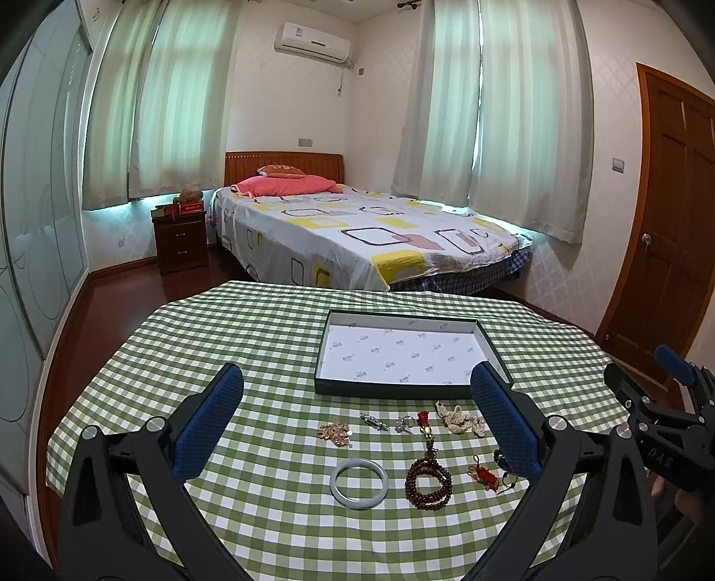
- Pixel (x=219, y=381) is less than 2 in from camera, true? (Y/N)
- N
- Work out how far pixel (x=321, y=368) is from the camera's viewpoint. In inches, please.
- The depth is 17.7 in.
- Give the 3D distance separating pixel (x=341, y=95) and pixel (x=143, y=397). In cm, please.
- I get 330.9 cm.
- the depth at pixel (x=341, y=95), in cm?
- It's 260.0 cm away.
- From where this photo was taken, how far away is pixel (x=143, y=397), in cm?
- That's 31.9 cm.
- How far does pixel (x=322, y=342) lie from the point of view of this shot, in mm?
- Approximately 476 mm.
